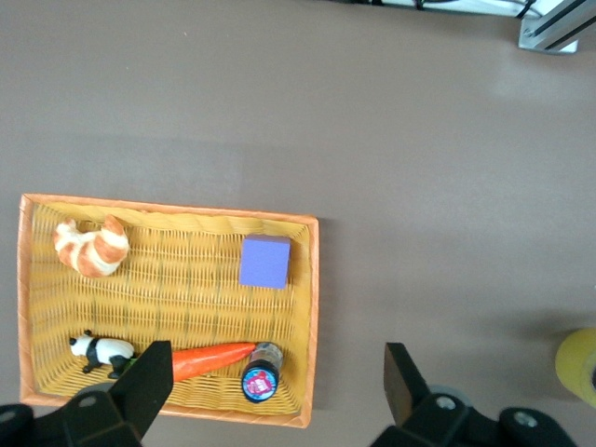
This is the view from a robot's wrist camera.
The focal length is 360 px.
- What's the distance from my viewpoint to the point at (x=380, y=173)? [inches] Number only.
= 20.6
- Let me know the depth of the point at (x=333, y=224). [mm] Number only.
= 527
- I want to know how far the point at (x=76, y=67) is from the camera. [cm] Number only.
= 51.8
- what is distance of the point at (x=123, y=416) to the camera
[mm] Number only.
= 110
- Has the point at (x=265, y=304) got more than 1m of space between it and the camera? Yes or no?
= no
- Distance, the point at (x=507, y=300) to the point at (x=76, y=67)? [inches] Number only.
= 28.2
